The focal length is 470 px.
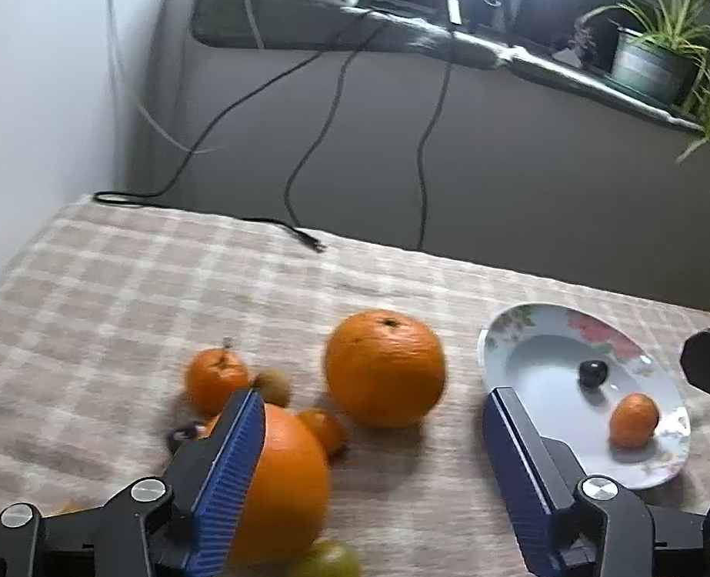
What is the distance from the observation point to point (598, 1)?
112.1 centimetres

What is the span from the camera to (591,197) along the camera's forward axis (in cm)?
70.5

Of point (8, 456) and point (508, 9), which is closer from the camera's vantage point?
point (8, 456)

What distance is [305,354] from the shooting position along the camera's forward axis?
0.315m

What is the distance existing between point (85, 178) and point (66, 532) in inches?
19.06

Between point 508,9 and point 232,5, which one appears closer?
point 232,5

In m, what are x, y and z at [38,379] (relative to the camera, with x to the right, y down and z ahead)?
(-0.193, 0.056, 0.238)

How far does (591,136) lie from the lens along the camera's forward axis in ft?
2.110

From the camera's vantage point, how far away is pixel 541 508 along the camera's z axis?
71 mm

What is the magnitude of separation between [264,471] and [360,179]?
55.7 centimetres

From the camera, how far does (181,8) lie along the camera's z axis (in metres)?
0.528

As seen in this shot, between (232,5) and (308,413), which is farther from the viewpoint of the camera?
(232,5)

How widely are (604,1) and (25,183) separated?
60.65 inches

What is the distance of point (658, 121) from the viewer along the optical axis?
62.2 centimetres

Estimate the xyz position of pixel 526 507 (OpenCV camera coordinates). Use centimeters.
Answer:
(3.1, 4.0, 7.6)

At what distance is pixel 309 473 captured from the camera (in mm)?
188

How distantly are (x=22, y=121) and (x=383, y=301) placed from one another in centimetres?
34.0
